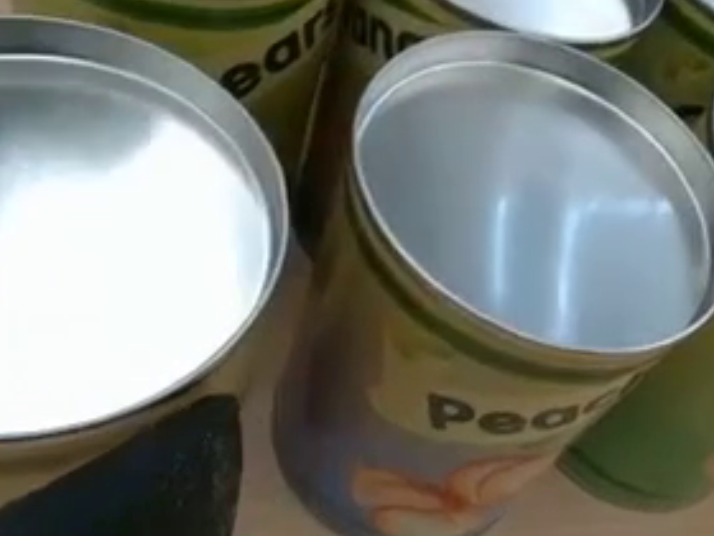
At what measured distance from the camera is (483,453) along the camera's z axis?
0.481 ft

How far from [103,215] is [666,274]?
0.09m

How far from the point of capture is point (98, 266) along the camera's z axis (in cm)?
11.3

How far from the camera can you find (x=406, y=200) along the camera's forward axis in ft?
0.42

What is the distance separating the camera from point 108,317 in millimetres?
109

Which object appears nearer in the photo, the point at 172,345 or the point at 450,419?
the point at 172,345

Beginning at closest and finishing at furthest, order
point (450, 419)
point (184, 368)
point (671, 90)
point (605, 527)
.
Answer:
point (184, 368), point (450, 419), point (671, 90), point (605, 527)

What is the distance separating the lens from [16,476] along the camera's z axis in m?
0.10

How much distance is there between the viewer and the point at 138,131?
0.419 ft

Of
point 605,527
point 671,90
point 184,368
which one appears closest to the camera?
point 184,368

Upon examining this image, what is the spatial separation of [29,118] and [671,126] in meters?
0.11

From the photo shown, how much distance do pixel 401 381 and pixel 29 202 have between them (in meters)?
0.06

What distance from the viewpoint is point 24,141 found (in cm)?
12.2

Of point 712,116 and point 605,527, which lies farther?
point 605,527

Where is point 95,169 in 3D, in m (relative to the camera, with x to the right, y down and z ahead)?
(-0.037, -0.014, 0.122)

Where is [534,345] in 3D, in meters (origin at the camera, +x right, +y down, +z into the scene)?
(0.026, 0.011, 0.118)

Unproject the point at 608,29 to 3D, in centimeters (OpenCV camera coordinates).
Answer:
(5.3, -5.0, 16.9)

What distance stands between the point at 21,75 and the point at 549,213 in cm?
8.4

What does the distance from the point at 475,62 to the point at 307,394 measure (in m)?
0.07

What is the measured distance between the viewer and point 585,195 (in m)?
0.14

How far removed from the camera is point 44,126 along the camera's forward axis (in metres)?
0.12

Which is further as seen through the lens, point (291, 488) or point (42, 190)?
point (291, 488)

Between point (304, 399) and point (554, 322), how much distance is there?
68 millimetres
